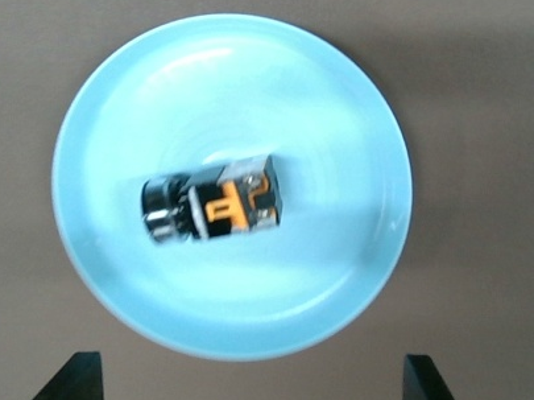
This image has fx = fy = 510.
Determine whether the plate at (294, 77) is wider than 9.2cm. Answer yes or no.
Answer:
yes
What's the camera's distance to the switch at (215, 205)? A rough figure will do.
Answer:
25cm
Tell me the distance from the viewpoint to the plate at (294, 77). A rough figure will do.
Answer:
26cm
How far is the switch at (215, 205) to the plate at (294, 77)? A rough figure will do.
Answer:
8cm
